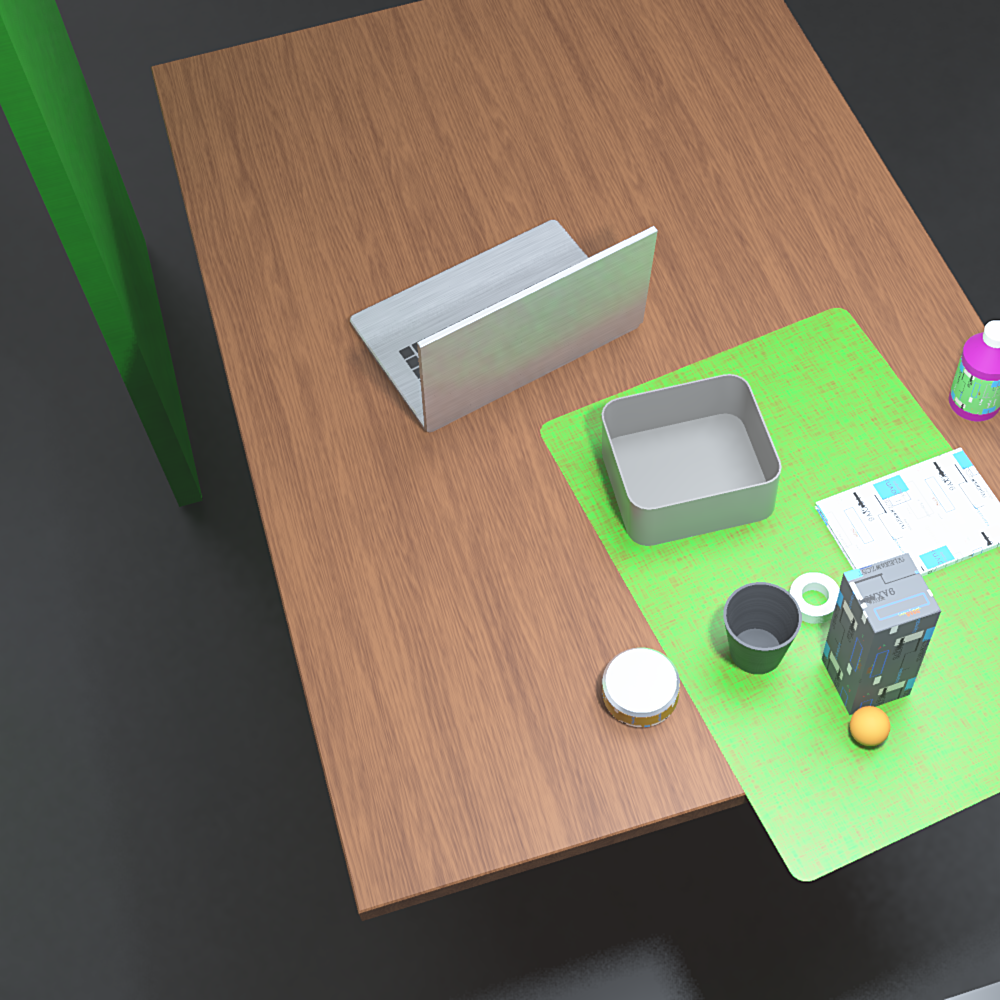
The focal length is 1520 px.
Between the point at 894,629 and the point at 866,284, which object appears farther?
the point at 866,284

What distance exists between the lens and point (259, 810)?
2436 mm

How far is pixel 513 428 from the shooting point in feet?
6.260

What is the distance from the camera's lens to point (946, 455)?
72.18 inches

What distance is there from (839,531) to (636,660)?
0.995 feet

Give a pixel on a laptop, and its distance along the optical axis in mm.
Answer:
(508, 327), 1797 mm

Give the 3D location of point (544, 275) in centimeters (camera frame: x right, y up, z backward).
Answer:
(5.9, 30.0, -202.7)

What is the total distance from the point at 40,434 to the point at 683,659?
161.2 cm

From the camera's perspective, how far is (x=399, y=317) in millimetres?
2003

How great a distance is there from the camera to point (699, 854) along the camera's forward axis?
235.2 cm

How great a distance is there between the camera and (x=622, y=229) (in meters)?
2.079

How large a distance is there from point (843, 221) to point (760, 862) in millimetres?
980

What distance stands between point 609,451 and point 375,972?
95.9 cm

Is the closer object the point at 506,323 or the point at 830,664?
the point at 830,664

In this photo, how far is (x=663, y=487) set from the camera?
1842 millimetres

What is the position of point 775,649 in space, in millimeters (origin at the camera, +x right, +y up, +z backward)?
(295, -160, -1626)

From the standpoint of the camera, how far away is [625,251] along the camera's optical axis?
70.83 inches

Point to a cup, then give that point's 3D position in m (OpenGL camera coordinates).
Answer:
[761, 625], at (0.297, -0.143, -1.723)
